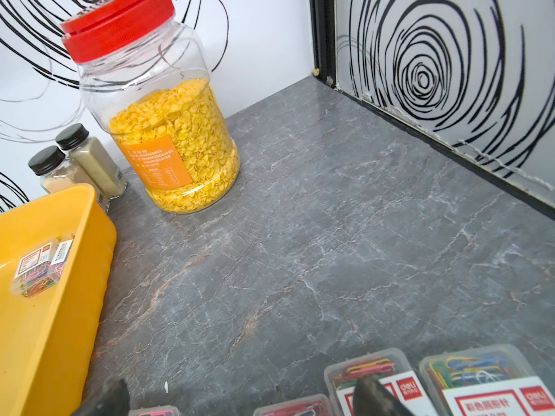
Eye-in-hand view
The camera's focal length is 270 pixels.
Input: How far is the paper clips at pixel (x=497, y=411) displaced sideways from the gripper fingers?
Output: 13.3 cm right
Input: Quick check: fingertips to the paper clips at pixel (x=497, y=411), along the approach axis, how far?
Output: approximately 2.5 cm
